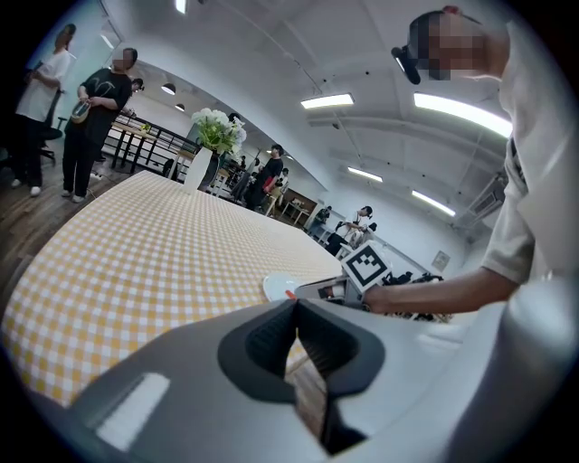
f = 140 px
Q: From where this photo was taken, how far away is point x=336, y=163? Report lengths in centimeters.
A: ~530.7 centimeters
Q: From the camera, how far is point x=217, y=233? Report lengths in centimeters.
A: ~38.0 centimeters
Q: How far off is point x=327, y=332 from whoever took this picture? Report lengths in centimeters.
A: ~6.9 centimeters
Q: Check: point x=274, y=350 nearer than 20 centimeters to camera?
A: yep
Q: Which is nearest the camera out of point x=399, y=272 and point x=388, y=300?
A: point x=388, y=300
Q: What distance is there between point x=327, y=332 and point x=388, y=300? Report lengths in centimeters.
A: ~20.5 centimeters
